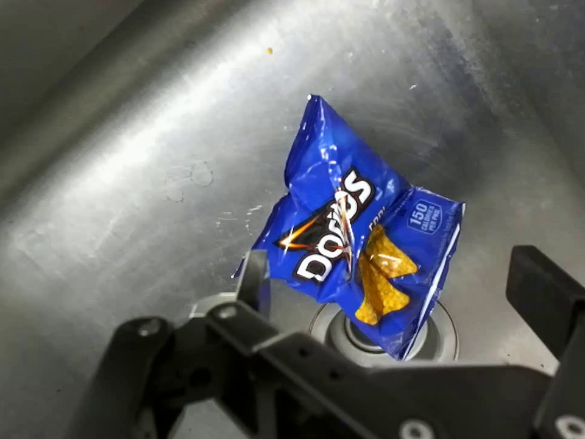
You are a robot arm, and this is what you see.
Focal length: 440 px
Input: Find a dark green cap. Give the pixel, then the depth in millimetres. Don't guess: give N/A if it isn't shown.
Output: N/A
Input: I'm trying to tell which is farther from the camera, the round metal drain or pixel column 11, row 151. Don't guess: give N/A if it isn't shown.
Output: the round metal drain
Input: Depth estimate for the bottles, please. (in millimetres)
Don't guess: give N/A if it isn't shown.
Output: N/A
